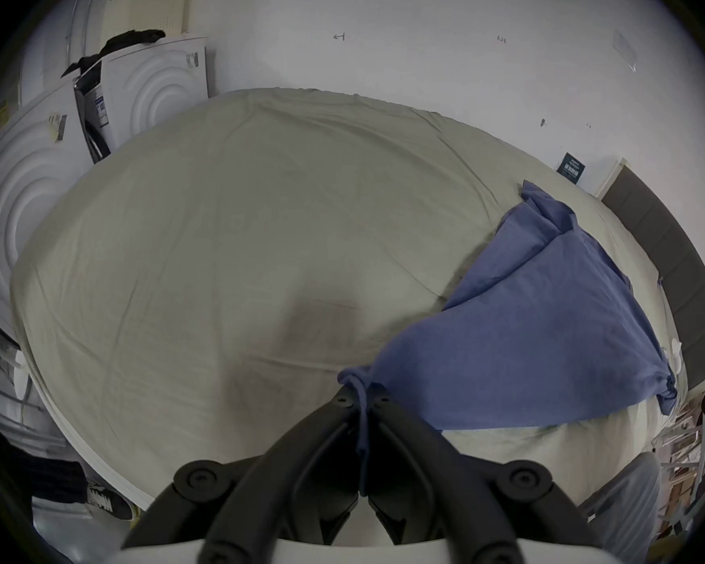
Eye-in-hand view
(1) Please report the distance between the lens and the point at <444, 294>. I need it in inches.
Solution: roughly 6.2 in
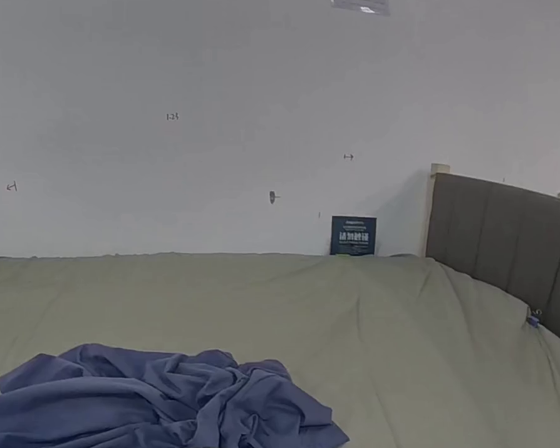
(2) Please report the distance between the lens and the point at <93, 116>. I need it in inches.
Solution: roughly 43.7 in
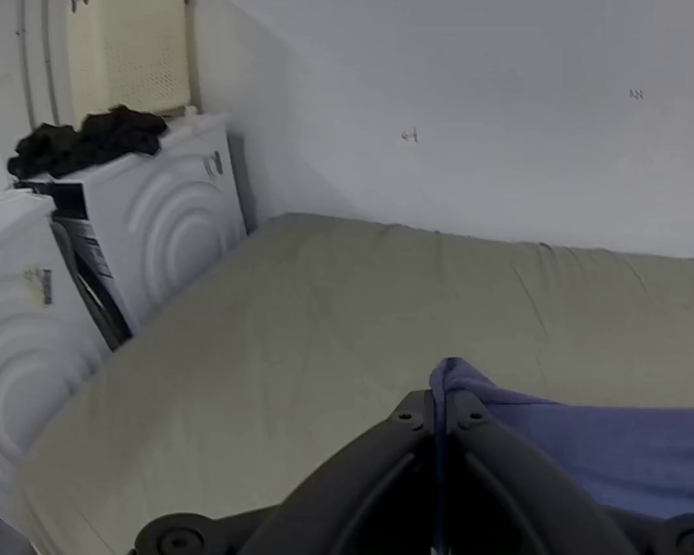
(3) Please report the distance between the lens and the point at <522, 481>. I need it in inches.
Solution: roughly 2.4 in
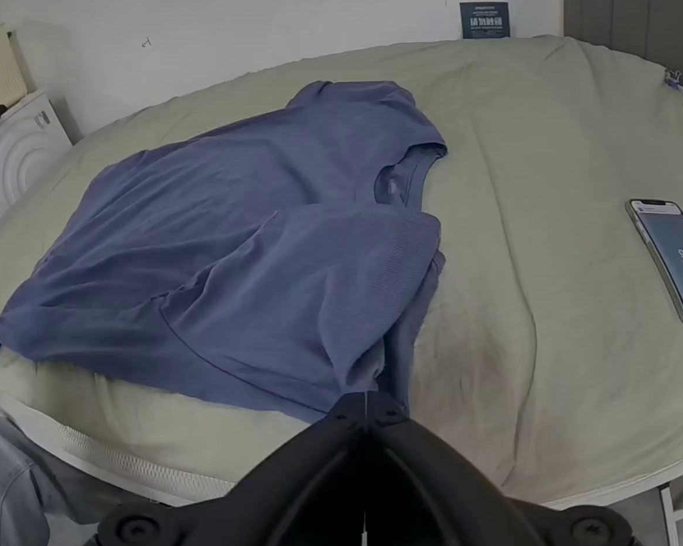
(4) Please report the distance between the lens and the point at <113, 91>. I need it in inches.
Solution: roughly 44.4 in
